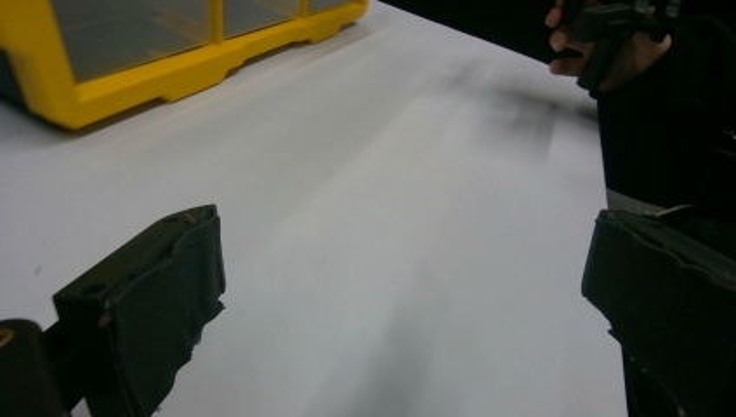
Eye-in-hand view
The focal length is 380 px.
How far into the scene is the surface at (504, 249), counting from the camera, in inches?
Its depth is about 9.3 in.
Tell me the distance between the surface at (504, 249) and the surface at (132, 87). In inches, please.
I'd say 10.0 in.
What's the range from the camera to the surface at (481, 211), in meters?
That's 0.259 m.
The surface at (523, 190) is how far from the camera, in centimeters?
Somewhere near 29.1 cm.
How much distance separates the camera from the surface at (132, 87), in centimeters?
Depth: 23.4 cm.
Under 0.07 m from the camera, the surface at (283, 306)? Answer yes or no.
no
